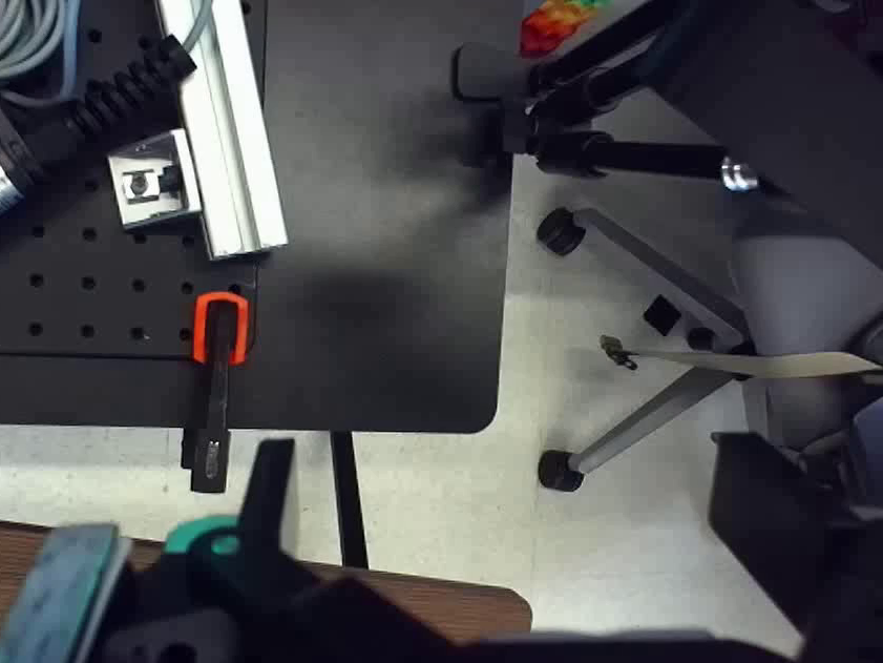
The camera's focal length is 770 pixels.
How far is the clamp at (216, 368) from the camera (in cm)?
41.4
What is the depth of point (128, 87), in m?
0.369
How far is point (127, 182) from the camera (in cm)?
39.6
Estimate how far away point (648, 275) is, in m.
1.217
